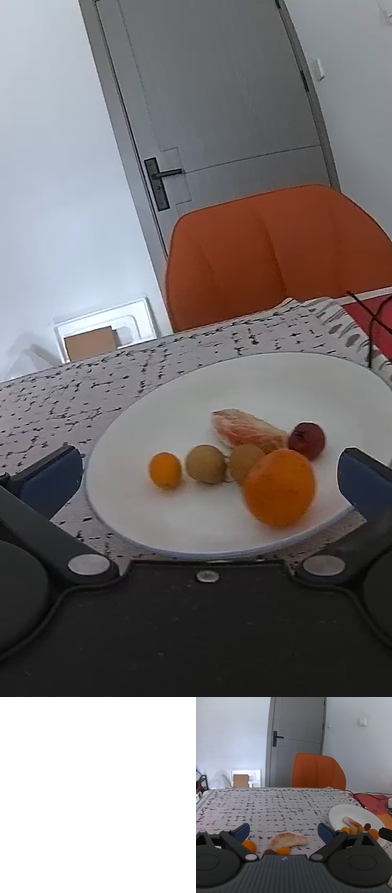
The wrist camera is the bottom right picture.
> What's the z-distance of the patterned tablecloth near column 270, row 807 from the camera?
around 13.8 in
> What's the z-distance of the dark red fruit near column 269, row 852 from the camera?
around 7.3 in
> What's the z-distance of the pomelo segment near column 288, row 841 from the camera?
around 8.9 in
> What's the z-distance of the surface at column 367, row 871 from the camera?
around 1.6 in
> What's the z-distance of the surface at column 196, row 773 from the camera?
around 47.3 in
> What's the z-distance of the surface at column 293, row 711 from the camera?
around 51.8 in
